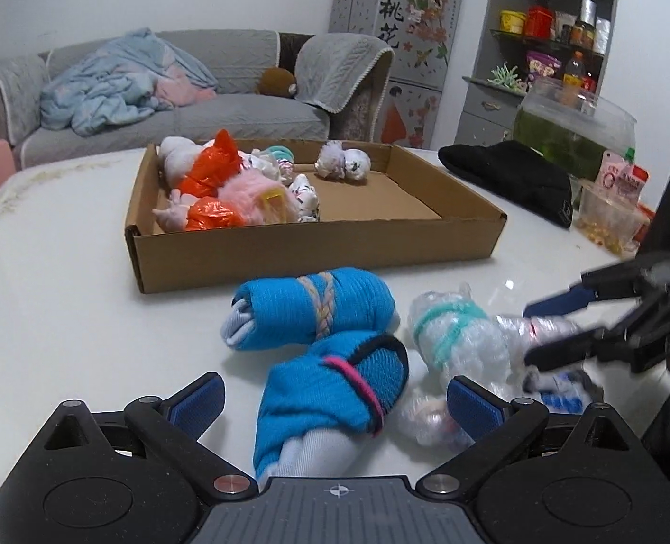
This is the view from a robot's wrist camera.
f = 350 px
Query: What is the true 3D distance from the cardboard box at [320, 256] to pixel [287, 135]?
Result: ~112.5 cm
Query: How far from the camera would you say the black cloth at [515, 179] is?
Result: ~52.2 cm
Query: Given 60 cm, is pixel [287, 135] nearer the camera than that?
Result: no
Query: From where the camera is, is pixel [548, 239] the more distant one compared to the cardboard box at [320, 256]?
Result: yes
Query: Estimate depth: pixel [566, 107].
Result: ~56.2 cm
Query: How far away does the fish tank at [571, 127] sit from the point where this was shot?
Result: ~55.9 cm
